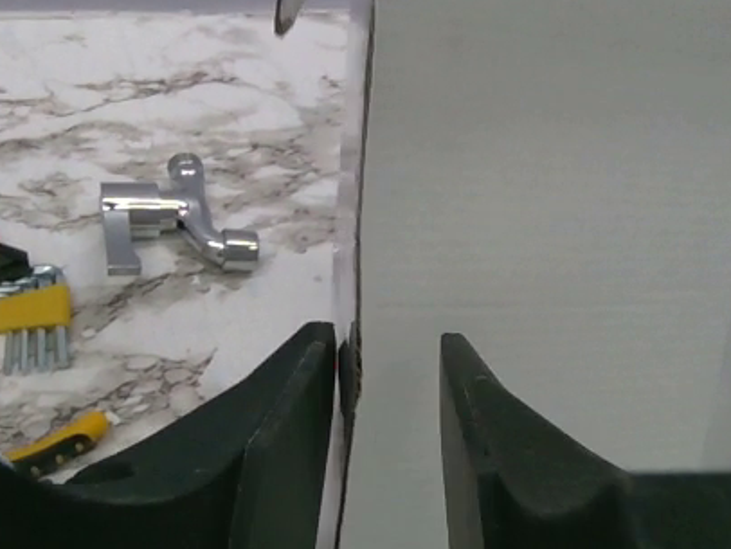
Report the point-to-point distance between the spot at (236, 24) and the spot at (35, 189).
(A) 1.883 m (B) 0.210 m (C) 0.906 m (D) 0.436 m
B
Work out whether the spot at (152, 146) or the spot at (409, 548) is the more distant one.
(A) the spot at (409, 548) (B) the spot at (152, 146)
B
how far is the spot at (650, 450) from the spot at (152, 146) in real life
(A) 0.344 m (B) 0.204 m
A
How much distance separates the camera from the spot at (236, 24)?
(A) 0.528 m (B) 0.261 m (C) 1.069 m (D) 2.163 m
A
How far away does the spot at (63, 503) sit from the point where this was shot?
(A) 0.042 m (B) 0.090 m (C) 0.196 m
A
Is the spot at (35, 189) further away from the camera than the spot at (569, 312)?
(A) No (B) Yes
B
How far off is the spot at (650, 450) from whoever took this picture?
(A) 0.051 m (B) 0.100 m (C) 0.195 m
C
